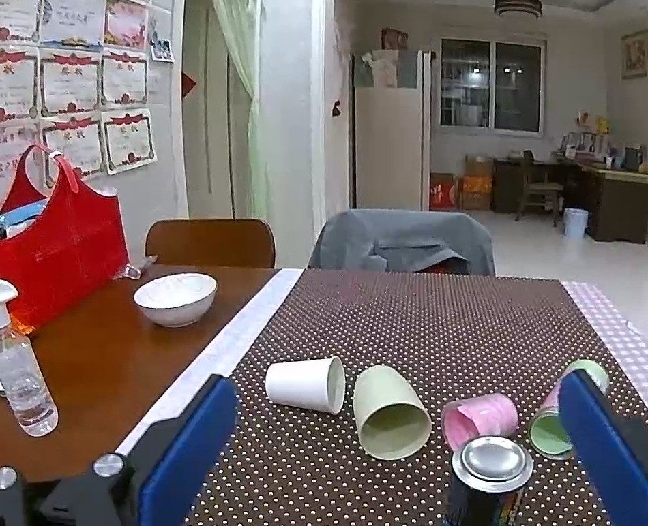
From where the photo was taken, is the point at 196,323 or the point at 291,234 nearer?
the point at 196,323

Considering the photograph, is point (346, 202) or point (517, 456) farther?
point (346, 202)

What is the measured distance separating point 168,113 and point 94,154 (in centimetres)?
47.9

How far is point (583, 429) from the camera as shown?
0.269 feet

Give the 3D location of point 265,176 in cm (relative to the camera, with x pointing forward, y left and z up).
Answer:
(258.9, 37.5, 54.0)

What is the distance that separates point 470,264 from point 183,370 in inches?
32.41

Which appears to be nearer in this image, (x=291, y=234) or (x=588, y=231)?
(x=291, y=234)

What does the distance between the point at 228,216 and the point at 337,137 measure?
110.3 cm

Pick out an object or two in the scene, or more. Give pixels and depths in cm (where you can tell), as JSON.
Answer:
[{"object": "red bag", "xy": [51, 242], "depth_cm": 79.5}, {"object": "pink-and-green printed cup", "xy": [548, 431], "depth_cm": 39.8}, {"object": "pale green cup", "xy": [390, 412]}, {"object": "small pink cup", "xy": [481, 417], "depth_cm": 40.0}, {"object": "grey-draped chair", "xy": [402, 242], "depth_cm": 118.1}, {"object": "dark blue-banded cup", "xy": [484, 497], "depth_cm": 25.6}]

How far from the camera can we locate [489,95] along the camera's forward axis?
4.611m

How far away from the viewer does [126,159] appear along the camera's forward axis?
133.7 centimetres

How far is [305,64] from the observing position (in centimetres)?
237.2

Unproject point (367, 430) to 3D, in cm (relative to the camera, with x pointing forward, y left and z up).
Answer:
(45.8, -4.6, -19.5)

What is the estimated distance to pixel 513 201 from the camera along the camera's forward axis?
4454 mm

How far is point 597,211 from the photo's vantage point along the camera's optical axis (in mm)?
3397

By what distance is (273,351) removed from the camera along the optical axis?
66.3cm

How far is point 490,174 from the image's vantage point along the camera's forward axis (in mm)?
4729

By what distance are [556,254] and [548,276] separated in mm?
579
